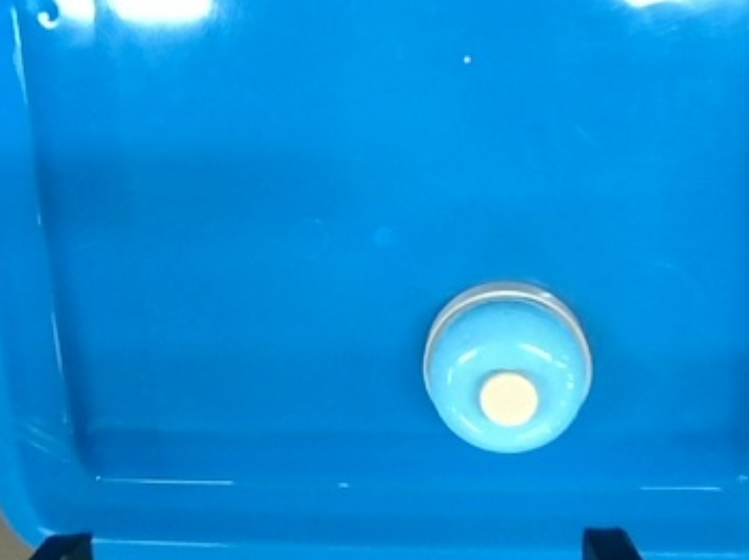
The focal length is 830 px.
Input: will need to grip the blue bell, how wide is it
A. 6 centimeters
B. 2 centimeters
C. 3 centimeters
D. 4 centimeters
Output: A
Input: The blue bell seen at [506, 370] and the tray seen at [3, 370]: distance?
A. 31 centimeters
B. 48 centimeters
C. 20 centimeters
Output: C
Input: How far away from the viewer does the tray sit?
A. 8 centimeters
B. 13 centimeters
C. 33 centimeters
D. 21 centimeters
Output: C
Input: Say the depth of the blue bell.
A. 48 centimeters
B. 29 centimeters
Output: B
